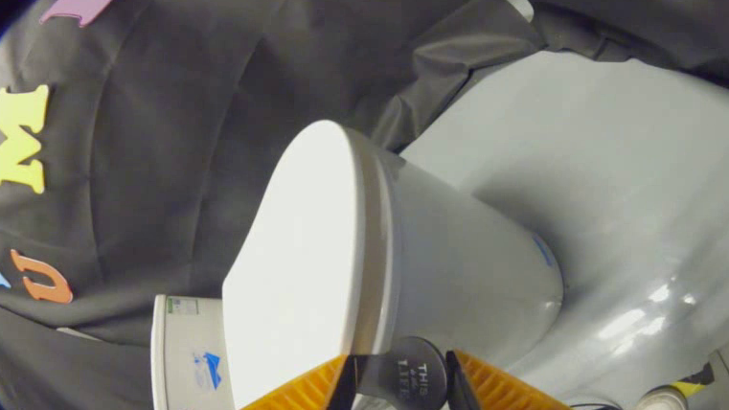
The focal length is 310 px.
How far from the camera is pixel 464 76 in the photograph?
748 mm

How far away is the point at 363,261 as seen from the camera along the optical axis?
0.178 m

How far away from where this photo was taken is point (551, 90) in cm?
50.7

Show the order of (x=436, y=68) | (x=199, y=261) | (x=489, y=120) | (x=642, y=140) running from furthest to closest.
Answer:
(x=199, y=261)
(x=436, y=68)
(x=489, y=120)
(x=642, y=140)

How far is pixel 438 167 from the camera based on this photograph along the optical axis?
2.374ft

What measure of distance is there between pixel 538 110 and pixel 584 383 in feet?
1.870

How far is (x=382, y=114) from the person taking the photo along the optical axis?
989 millimetres

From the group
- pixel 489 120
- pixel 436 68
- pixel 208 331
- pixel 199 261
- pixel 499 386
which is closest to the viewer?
pixel 499 386

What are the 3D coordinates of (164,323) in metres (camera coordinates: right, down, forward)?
(-0.398, 0.247, 0.460)

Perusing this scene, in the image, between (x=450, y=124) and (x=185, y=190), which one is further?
(x=185, y=190)

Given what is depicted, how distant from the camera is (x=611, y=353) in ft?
0.877

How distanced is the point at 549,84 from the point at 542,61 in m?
0.091

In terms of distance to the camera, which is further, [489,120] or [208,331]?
[489,120]

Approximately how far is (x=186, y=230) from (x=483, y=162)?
38.79 inches

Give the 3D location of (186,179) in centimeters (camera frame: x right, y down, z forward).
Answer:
(-57.3, -10.5, 87.0)

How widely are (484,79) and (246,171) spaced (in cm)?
77.0

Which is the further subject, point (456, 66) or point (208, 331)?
point (456, 66)

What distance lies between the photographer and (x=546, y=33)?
1.691 ft

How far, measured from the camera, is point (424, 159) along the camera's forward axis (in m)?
0.773

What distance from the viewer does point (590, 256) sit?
364mm

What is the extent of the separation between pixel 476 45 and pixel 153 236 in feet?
4.021

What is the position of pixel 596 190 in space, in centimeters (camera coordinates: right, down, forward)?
(36.2, -3.6, 38.7)

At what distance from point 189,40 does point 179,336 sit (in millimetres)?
817
